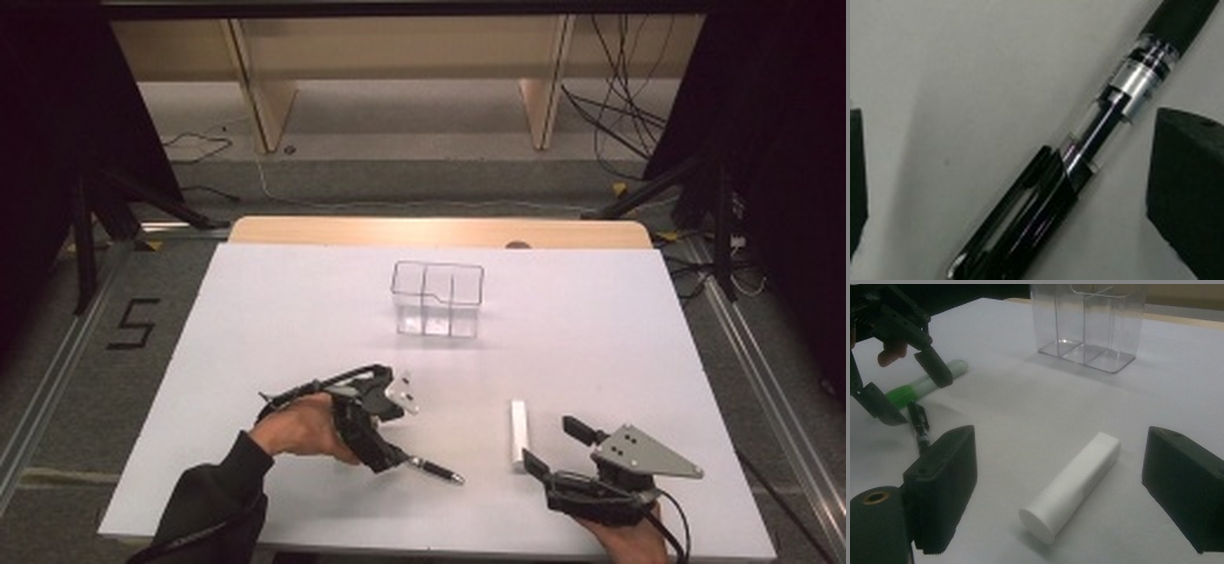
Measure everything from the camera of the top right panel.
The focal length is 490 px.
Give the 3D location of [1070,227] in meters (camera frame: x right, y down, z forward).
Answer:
(0.008, 0.023, 0.131)

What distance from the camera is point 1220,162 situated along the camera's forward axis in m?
0.08

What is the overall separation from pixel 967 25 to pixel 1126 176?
0.06m

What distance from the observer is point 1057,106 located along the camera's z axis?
0.13m

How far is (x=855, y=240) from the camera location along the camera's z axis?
88mm

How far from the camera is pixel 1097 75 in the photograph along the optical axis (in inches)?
5.25

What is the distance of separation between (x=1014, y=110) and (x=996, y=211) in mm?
27

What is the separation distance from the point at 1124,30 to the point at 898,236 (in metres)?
0.08

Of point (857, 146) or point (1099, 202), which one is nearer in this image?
point (857, 146)

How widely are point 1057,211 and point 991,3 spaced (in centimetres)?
5.8

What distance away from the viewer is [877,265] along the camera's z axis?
126mm

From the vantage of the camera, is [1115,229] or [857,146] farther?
[1115,229]

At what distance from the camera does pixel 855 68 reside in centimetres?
12.7

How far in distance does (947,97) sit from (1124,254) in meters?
0.06

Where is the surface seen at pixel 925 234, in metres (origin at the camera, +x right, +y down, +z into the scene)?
(-0.030, 0.025, 0.127)

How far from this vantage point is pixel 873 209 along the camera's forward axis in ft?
0.41

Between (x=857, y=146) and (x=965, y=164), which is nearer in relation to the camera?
(x=857, y=146)

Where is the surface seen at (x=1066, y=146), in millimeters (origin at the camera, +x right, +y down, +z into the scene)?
(7, 2, 126)

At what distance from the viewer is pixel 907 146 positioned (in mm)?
128

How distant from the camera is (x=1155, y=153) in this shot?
0.330 feet

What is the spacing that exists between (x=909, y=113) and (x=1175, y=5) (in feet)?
0.24
